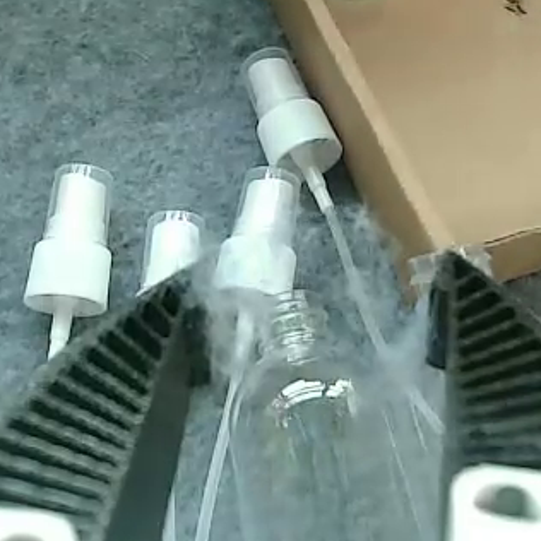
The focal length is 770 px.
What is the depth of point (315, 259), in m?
0.230
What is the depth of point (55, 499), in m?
0.085
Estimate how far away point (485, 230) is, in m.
0.233
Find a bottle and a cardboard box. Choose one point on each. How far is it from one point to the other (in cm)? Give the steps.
Bottle: at (332, 454), depth ≈ 20.4 cm
Cardboard box: at (517, 134), depth ≈ 24.9 cm
Difference in the image plane ≈ 10.8 cm
Depth difference = 24.9 − 20.4 = 4.5 cm
Straight-line distance = √(difference in the image plane² + depth difference²) = √(10.8² + 4.5²) = 11.7 cm
